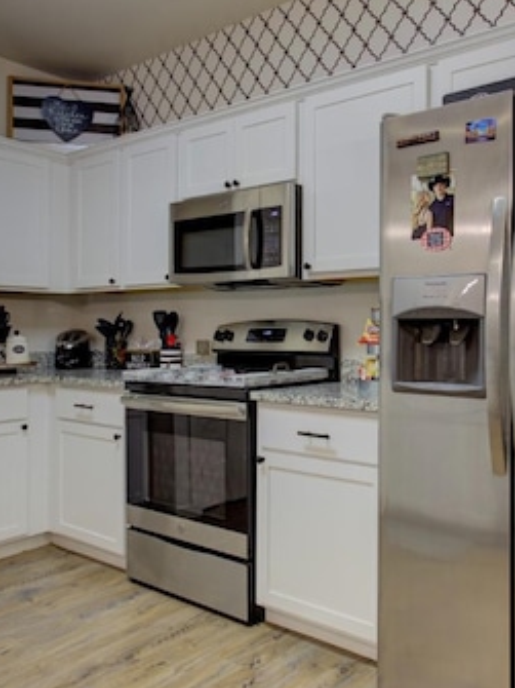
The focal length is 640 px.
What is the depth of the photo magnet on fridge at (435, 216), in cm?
172.6
